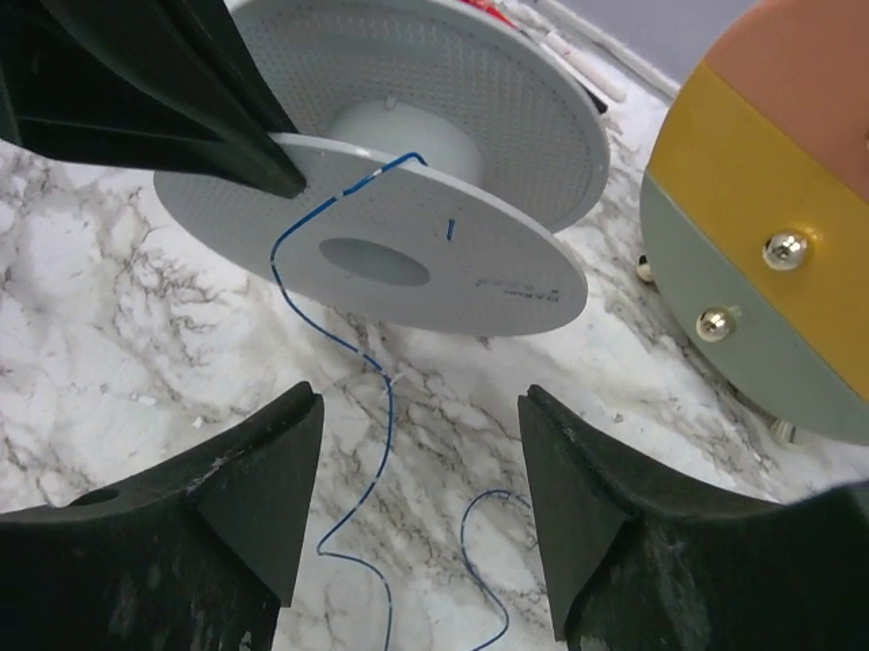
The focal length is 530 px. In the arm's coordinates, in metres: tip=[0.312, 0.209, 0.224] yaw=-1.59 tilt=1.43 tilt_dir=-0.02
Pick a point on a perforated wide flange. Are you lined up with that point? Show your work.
Perforated wide flange: at (421, 250)
Where the gripper would land if lowered straight down: (416, 543)
Error right in the picture ≈ 0.000 m
Error up in the picture ≈ 0.080 m
Picture right, in the arm's axes = (cos(yaw), sin(yaw)) = (cos(-1.59), sin(-1.59)) = (-0.019, -1.000)
Picture up, in the arm's axes = (-sin(yaw), cos(yaw)) = (1.000, -0.019)
Move = error right * picture right + error up * picture up = 0.000 * (-0.019, -1.000) + 0.080 * (1.000, -0.019) = (0.080, -0.002) m
New position = tip + move = (0.312, 0.209) + (0.080, -0.002) = (0.392, 0.207) m
Distance to move = sqrt(0.080^2 + (-0.002)^2) = 0.080 m
Lined up (within 0.02 m)? 0.080 >= 0.02, so no
